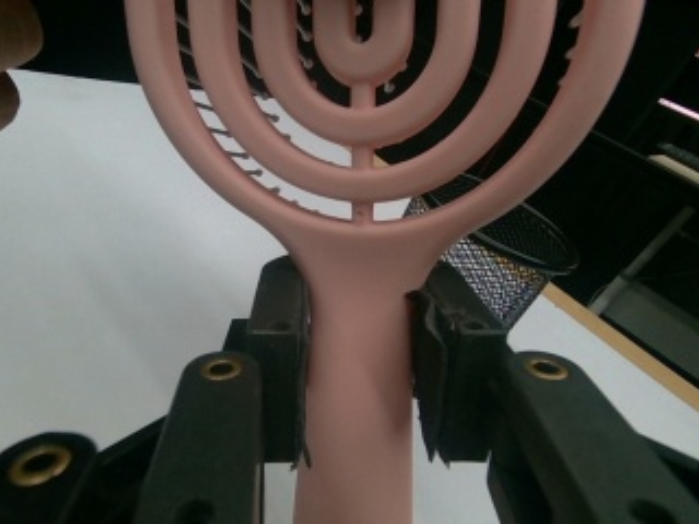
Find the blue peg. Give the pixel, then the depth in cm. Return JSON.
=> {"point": null, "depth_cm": null}
